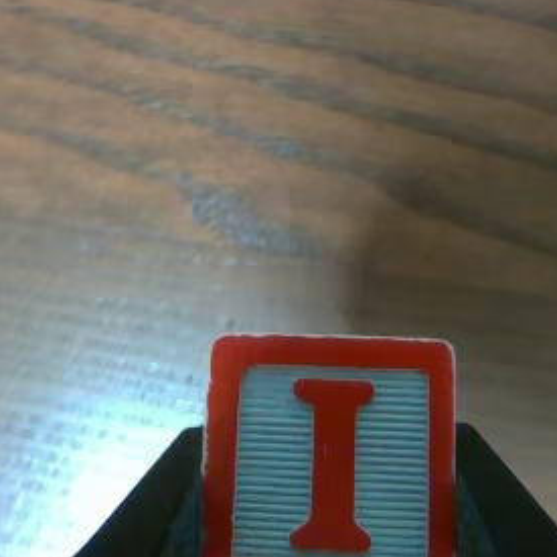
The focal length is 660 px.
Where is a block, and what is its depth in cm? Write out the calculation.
Position in the image: (329, 515)
Edge pixels: (205, 461), (454, 471)
Size in pixels = sqrt((454 - 205)**2 + (471 - 461)**2) = 249 px
Actual size ~ 3.0 cm
Distance from the camera = focal length * actual size / size in pixels = 660 * 3.0 / 249 = 8.0 cm
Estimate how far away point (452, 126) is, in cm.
14.7
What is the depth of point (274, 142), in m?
0.15
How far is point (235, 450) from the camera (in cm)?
7.8
